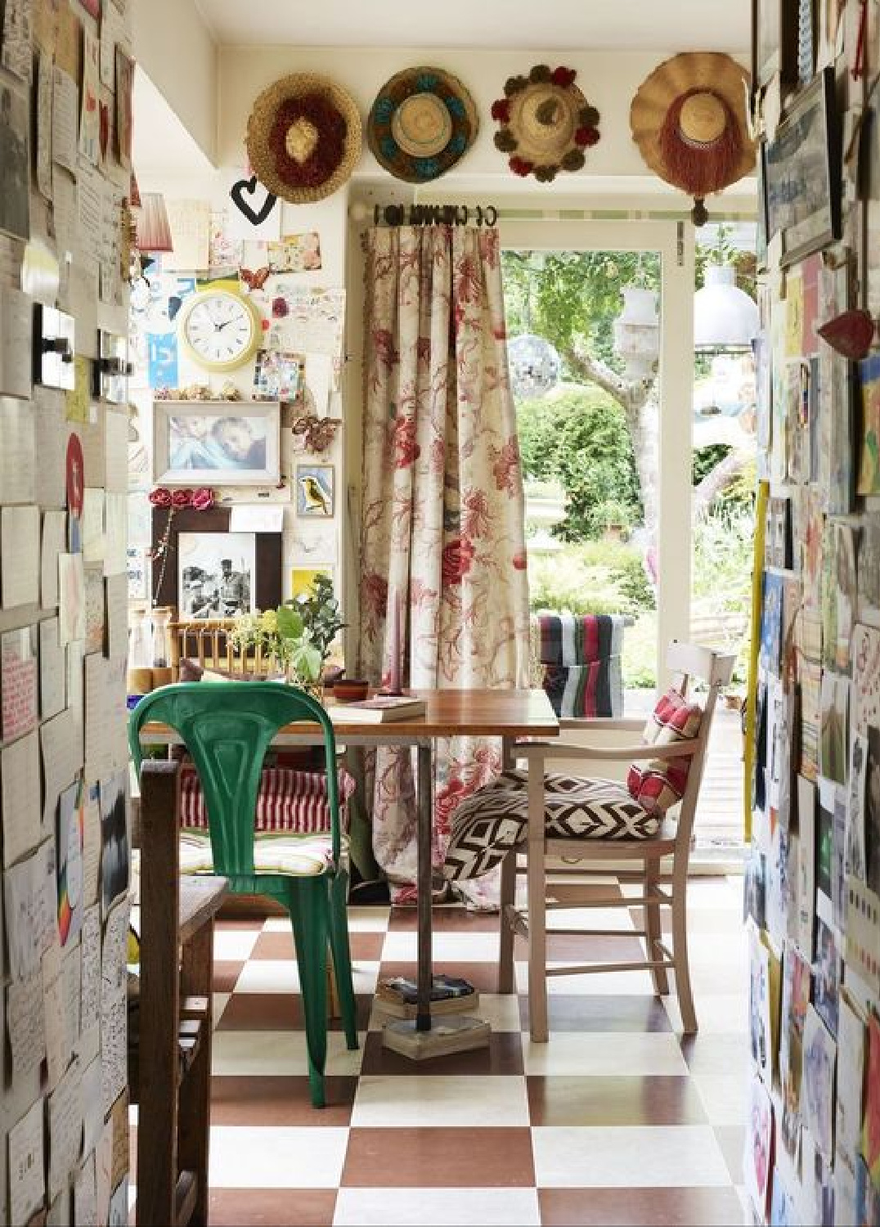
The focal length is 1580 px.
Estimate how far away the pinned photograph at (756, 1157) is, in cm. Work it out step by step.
Edge pixels: (761, 1081), (755, 1222)
Actual span ≈ 21.5 cm
Apparent span = √((761 - 755)² + (1222 - 1081)²) = 141 px
Distance from the camera = focal length × actual span / apparent span = 1580 × 21.5 / 141 = 240.9 cm
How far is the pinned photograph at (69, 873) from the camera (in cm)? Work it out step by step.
Edge pixels: (69, 787), (69, 941)
Actual span ≈ 17.7 cm
Apparent span = 941 - 787 = 154 px
Distance from the camera = focal length × actual span / apparent span = 1580 × 17.7 / 154 = 181.6 cm
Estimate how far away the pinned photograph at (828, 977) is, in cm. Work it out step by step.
Edge pixels: (827, 924), (827, 1027)
Actual span ≈ 12.5 cm
Apparent span = 1027 - 924 = 103 px
Distance from the camera = focal length × actual span / apparent span = 1580 × 12.5 / 103 = 191.7 cm
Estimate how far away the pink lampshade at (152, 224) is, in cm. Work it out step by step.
Edge pixels: (153, 193), (155, 254)
Actual span ≈ 17.4 cm
Apparent span = √((155 - 153)² + (254 - 193)²) = 61 px
Distance from the camera = focal length × actual span / apparent span = 1580 × 17.4 / 61 = 450.7 cm
